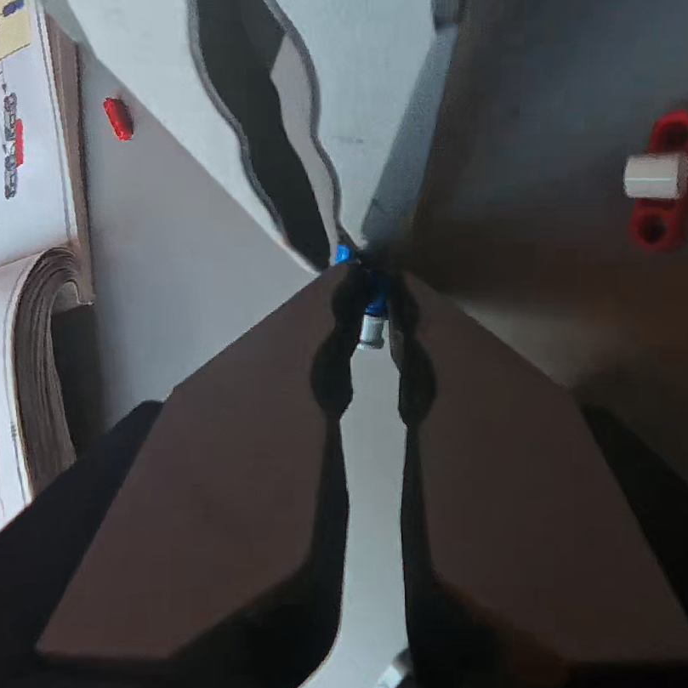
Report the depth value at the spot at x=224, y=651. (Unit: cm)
6.6cm
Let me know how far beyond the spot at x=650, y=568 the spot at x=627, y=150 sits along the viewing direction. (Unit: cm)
5.3cm
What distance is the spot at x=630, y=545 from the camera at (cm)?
7.4cm
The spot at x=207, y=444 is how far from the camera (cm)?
8.9cm
